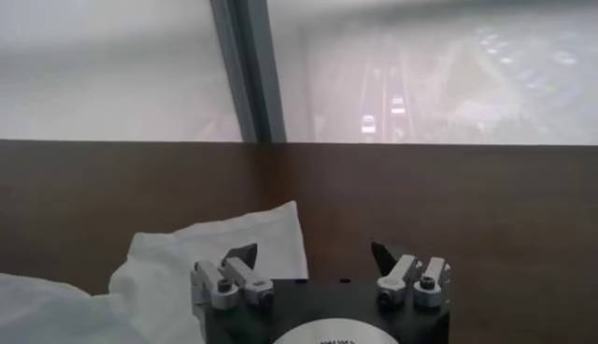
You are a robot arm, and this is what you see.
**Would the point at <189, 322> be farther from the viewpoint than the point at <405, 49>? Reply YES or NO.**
NO.

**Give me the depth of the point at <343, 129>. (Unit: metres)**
0.629 meters.

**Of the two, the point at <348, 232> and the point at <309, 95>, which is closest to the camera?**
The point at <348, 232>.

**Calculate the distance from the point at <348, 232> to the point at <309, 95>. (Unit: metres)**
0.378 meters.

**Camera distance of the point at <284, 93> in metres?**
0.620 meters.

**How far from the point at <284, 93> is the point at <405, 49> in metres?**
0.238 meters.

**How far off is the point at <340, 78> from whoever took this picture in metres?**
0.581 meters.

